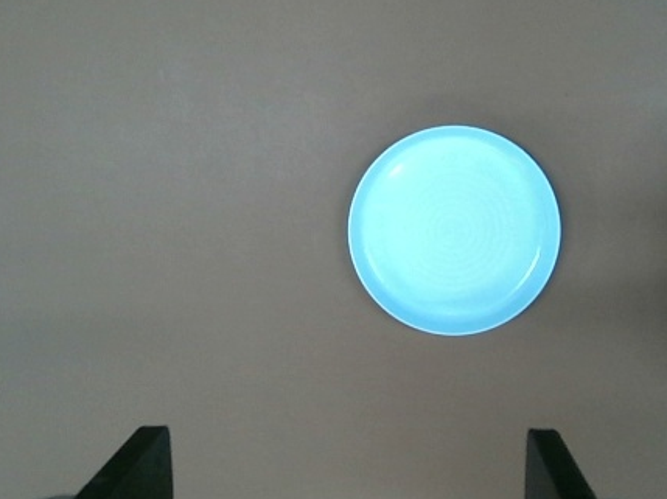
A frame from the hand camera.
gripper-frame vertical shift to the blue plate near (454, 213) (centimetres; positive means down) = -4.8
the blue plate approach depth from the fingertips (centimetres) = 38.6
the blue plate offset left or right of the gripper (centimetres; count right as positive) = 7.2
